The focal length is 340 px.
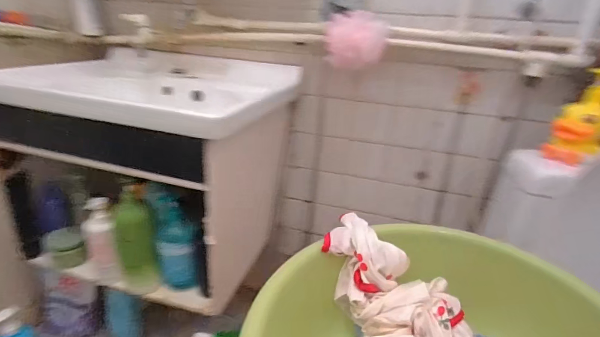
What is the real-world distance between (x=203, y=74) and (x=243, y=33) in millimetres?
158

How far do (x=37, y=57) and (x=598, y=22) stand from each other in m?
1.326

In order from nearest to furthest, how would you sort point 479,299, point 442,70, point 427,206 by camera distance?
point 479,299
point 442,70
point 427,206

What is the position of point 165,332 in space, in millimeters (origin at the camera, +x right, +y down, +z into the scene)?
(-408, 499, 1019)

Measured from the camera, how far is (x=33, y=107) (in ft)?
2.336

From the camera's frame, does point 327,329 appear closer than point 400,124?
Yes

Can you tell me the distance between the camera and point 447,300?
17.77 inches

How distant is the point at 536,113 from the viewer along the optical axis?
775mm

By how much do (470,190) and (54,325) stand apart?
120.8 centimetres

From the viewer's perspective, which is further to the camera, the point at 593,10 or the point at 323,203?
the point at 323,203

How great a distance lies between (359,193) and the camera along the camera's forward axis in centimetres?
100.6

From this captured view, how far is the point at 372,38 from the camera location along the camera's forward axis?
2.365 ft

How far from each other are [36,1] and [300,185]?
87.3 centimetres

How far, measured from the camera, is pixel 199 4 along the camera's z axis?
891mm

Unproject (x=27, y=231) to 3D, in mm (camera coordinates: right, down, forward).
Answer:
(-667, 154, 821)

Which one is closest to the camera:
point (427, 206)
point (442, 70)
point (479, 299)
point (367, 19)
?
point (479, 299)

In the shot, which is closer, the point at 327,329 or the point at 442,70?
the point at 327,329

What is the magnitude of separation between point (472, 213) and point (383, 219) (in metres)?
0.235

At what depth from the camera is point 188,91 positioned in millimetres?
900

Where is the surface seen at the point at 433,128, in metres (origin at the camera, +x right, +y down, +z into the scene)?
(0.350, -0.105, 0.902)

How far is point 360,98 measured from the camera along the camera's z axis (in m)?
0.918

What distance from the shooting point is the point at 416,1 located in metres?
0.830

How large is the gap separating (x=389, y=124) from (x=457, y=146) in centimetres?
18.1
